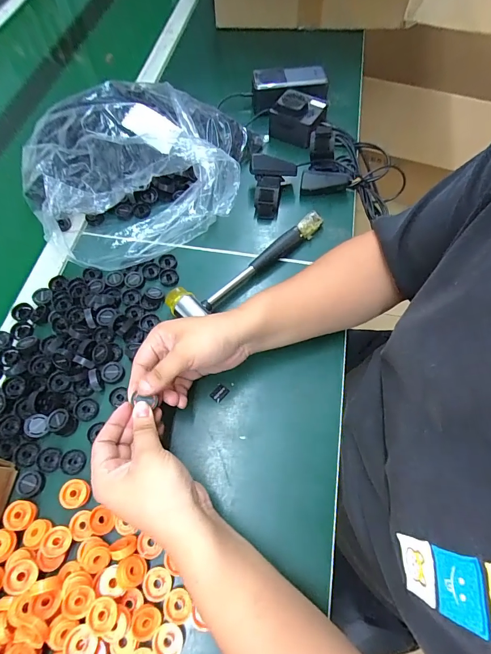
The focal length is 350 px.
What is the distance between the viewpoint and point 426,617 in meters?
0.23

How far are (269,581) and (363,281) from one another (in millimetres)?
296

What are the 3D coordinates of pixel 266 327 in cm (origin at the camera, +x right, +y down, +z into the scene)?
(2.2, 0.0, 36.4)

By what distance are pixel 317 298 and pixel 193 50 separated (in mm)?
748

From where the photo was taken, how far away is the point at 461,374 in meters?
0.24

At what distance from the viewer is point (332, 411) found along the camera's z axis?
400mm

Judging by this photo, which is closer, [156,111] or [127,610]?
[127,610]

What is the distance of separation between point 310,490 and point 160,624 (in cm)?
17.9

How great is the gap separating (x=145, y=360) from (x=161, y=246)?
0.21m

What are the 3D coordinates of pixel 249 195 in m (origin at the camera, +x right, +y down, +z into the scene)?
(0.006, -0.212, 0.564)

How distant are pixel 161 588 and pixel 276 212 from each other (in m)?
0.48

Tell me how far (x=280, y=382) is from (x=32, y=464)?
11.20 inches

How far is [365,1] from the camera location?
2.286ft

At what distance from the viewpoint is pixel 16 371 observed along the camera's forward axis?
0.41 m

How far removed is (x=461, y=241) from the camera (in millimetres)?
260

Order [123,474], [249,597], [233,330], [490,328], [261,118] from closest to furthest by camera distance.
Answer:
[490,328] < [249,597] < [123,474] < [233,330] < [261,118]

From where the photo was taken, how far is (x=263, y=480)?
370mm

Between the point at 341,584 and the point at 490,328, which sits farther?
the point at 341,584

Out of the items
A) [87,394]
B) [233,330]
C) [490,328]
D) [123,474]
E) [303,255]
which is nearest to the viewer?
[490,328]

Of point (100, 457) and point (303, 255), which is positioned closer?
point (100, 457)

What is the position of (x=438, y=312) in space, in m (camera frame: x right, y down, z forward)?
(0.150, -0.011, 0.272)

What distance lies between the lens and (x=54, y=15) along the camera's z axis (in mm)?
1099

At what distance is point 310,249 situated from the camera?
503mm
